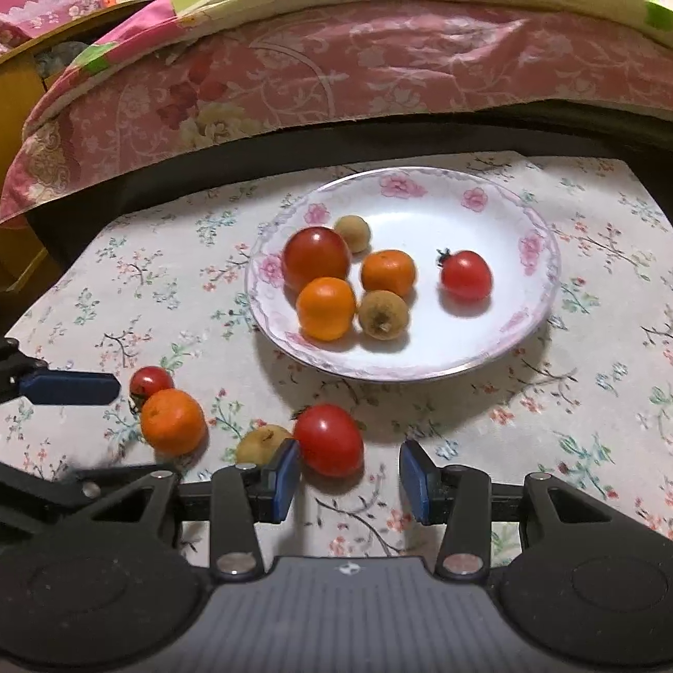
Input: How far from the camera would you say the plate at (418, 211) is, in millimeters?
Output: 258mm
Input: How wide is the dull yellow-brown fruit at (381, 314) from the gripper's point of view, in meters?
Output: 0.026m
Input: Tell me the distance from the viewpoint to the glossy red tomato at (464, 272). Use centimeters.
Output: 19.6cm
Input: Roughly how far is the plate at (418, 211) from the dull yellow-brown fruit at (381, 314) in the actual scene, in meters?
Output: 0.113m
